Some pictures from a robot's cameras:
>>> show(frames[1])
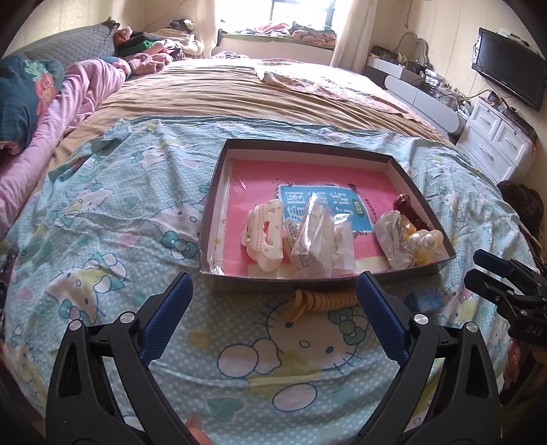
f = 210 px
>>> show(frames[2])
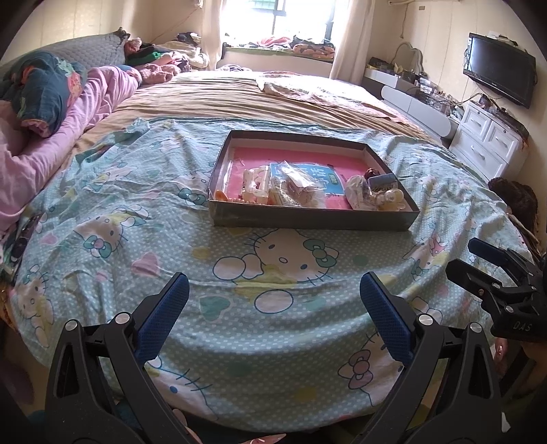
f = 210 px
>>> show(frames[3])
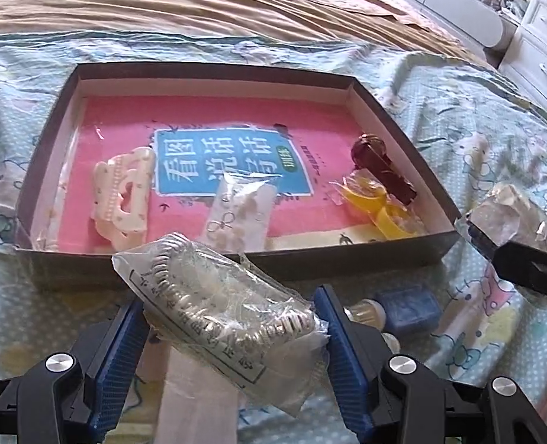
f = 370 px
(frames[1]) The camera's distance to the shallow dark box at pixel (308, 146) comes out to 12.8 inches.
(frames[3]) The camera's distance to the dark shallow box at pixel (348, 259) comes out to 8.9 inches.
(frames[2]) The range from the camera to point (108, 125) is 20.8 inches.
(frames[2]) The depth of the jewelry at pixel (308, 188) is 10.9 inches.
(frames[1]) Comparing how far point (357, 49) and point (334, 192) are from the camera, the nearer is point (334, 192).
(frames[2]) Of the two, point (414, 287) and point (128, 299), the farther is point (414, 287).
